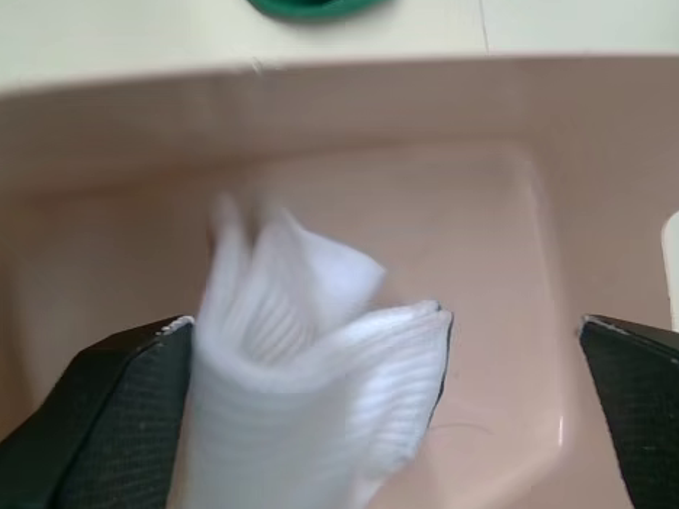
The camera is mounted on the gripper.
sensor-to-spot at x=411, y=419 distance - 0.151 m
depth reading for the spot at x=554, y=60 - 0.134 m
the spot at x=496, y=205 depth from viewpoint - 0.229 m
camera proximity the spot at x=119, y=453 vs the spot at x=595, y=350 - The spot at x=119, y=453
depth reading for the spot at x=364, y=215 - 0.196 m
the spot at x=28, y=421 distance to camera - 0.063 m
